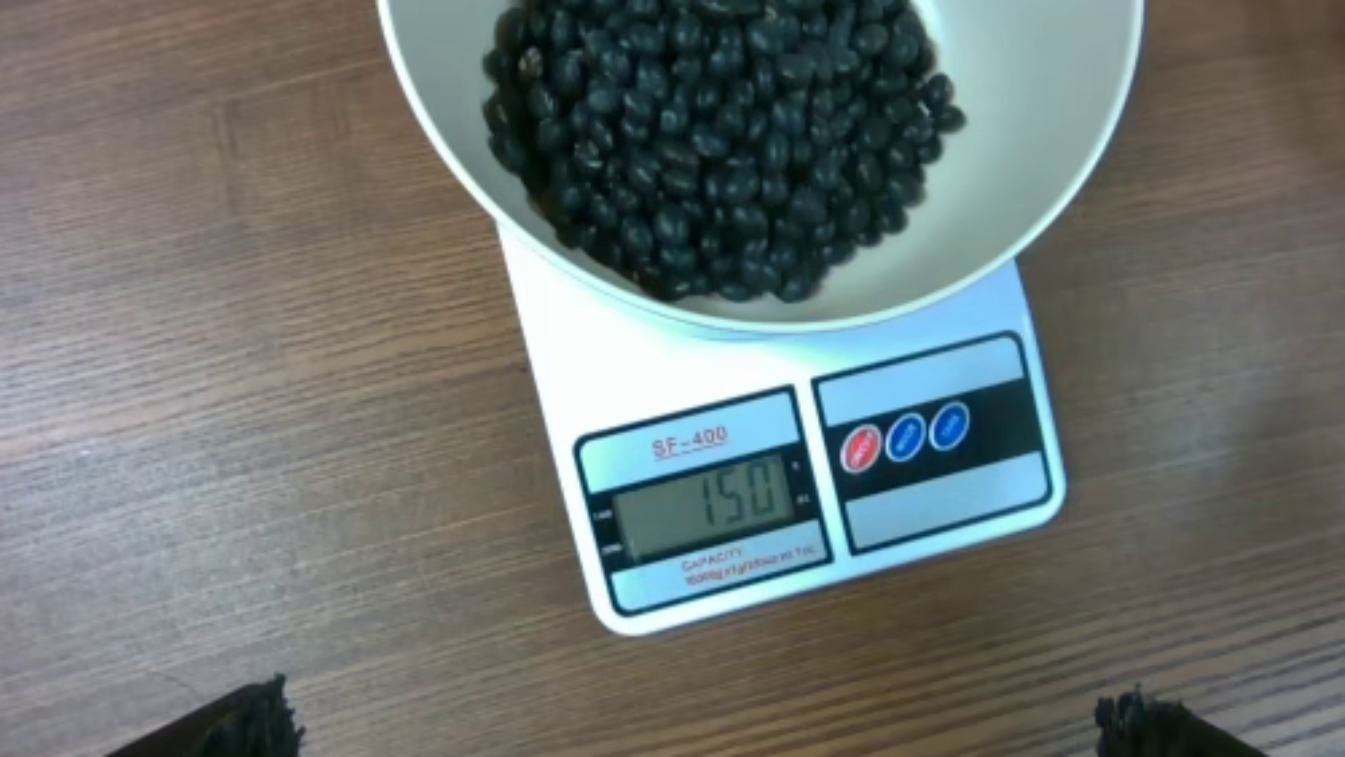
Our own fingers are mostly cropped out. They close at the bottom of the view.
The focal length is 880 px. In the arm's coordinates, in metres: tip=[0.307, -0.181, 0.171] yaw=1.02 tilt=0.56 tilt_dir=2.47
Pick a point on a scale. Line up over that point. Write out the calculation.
Scale: at (782, 460)
Spot straight below the gripper: (676, 601)
Error right in the image ≈ 0.030 m
Error up in the image ≈ 0.042 m
Image right, in the arm's axes = (cos(yaw), sin(yaw)) = (cos(1.02), sin(1.02)) = (0.523, 0.852)
Image up, in the arm's axes = (-sin(yaw), cos(yaw)) = (-0.852, 0.523)
Move = error right * image right + error up * image up = 0.030 * (0.523, 0.852) + 0.042 * (-0.852, 0.523) = (-0.020, 0.048) m
Target = tip + move = (0.307, -0.181) + (-0.020, 0.048) = (0.287, -0.133) m
Length of the move = sqrt((-0.020)^2 + 0.048^2) = 0.052 m
Lined up before the move (within 0.02 m)? 0.052 >= 0.02, so no
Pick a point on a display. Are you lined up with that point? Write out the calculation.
Display: at (685, 511)
Spot straight below the gripper: (676, 601)
Error right in the image ≈ 0.002 m
Error up in the image ≈ 0.027 m
Image right, in the arm's axes = (cos(yaw), sin(yaw)) = (cos(1.02), sin(1.02)) = (0.523, 0.852)
Image up, in the arm's axes = (-sin(yaw), cos(yaw)) = (-0.852, 0.523)
Move = error right * image right + error up * image up = 0.002 * (0.523, 0.852) + 0.027 * (-0.852, 0.523) = (-0.022, 0.016) m
Target = tip + move = (0.307, -0.181) + (-0.022, 0.016) = (0.285, -0.165) m
Length of the move = sqrt((-0.022)^2 + 0.016^2) = 0.027 m
Lined up (within 0.02 m)? 0.027 >= 0.02, so no
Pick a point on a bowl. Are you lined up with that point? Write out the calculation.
Bowl: at (1032, 9)
Spot straight below the gripper: (676, 601)
Error right in the image ≈ 0.089 m
Error up in the image ≈ 0.157 m
Image right, in the arm's axes = (cos(yaw), sin(yaw)) = (cos(1.02), sin(1.02)) = (0.523, 0.852)
Image up, in the arm's axes = (-sin(yaw), cos(yaw)) = (-0.852, 0.523)
Move = error right * image right + error up * image up = 0.089 * (0.523, 0.852) + 0.157 * (-0.852, 0.523) = (-0.087, 0.158) m
Target = tip + move = (0.307, -0.181) + (-0.087, 0.158) = (0.220, -0.023) m
Length of the move = sqrt((-0.087)^2 + 0.158^2) = 0.180 m
Lined up (within 0.02 m)? 0.180 >= 0.02, so no
